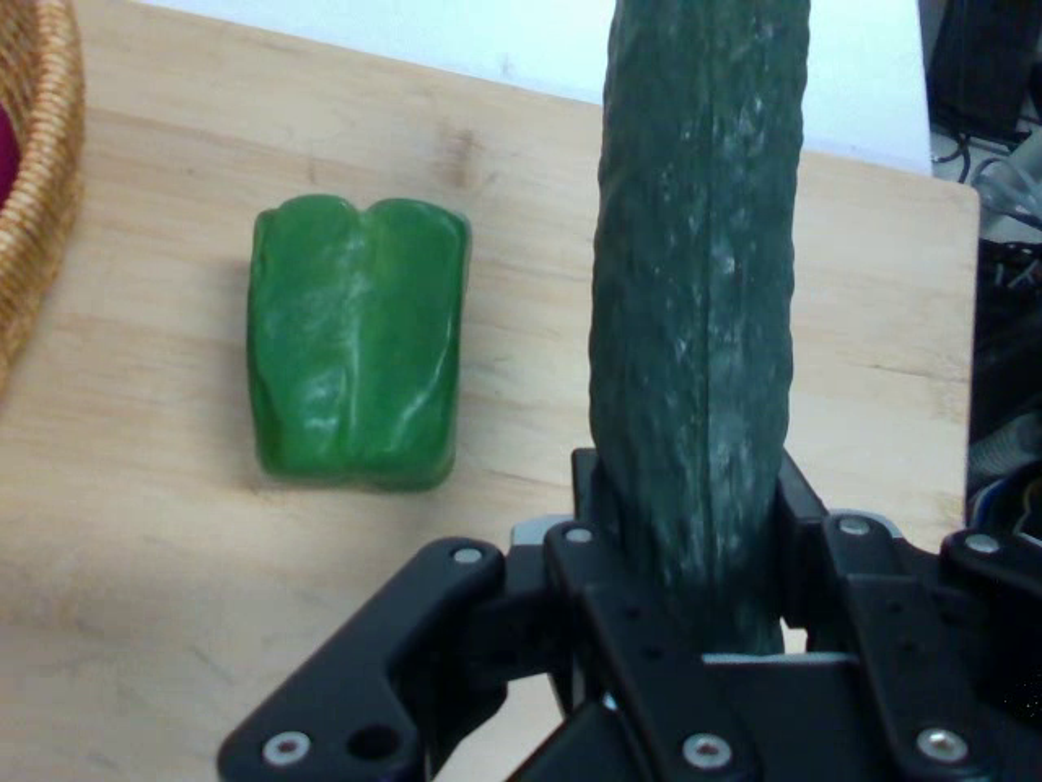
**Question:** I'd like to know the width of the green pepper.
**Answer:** 56 mm

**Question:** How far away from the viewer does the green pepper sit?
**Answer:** 264 mm

